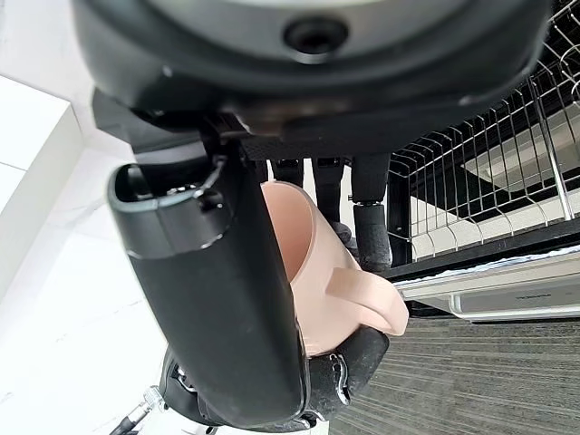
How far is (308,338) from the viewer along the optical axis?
143mm

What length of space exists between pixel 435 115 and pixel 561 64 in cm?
51.3

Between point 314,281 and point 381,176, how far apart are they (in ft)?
0.192

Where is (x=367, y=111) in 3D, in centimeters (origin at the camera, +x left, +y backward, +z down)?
(-1.6, -5.7, -2.4)

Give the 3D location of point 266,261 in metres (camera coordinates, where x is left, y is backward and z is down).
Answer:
(0.007, -0.081, 0.010)

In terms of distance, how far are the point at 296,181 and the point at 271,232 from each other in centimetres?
7.8

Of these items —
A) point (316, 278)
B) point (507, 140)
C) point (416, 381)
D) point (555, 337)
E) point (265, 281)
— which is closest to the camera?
point (265, 281)

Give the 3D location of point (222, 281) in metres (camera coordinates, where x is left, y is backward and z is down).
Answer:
(0.019, -0.075, 0.015)

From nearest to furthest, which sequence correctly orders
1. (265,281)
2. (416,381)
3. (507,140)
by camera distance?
1. (265,281)
2. (507,140)
3. (416,381)

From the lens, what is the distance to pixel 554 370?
62.5cm

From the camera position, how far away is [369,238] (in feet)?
0.485

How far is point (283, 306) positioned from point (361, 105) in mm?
64

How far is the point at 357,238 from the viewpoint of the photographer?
15.0 centimetres

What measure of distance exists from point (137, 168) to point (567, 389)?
36.20 inches

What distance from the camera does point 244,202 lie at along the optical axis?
0.242ft

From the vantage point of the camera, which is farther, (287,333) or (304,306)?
(304,306)

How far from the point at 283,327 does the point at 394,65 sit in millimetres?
78

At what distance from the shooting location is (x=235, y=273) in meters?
0.075

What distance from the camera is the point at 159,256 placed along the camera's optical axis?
7.0 cm

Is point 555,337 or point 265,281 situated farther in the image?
point 555,337

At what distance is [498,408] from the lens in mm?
699

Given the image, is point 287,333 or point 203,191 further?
point 287,333

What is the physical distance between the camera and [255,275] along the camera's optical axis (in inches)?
3.09
